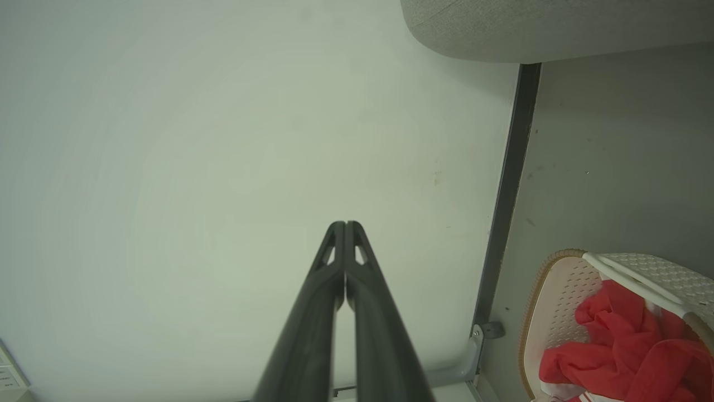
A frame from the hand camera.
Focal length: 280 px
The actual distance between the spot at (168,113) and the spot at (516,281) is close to 88.0 centimetres.
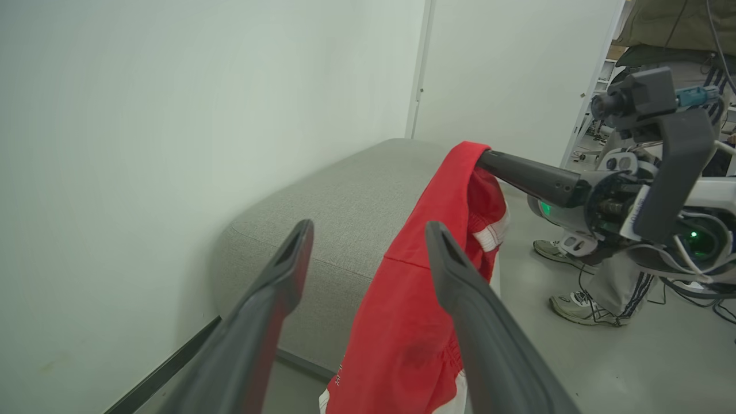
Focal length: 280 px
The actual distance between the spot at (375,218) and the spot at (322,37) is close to 55.6 centimetres.
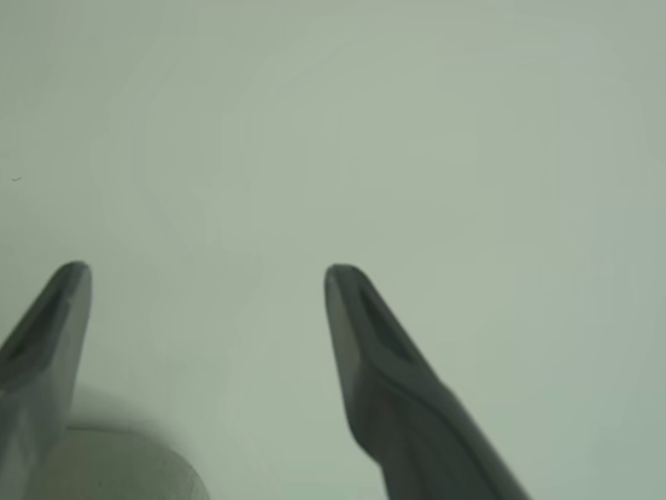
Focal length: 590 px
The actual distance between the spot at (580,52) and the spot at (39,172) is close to 54.8 centimetres.
